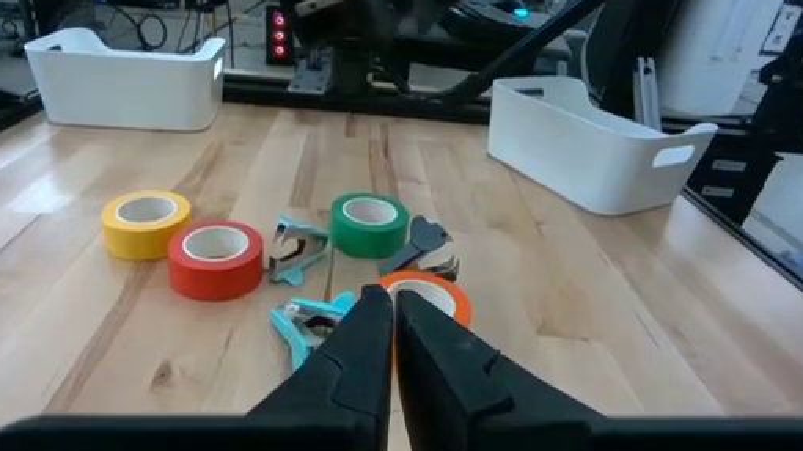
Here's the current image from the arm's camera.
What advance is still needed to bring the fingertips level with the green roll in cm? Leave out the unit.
20.1
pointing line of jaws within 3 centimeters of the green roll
No
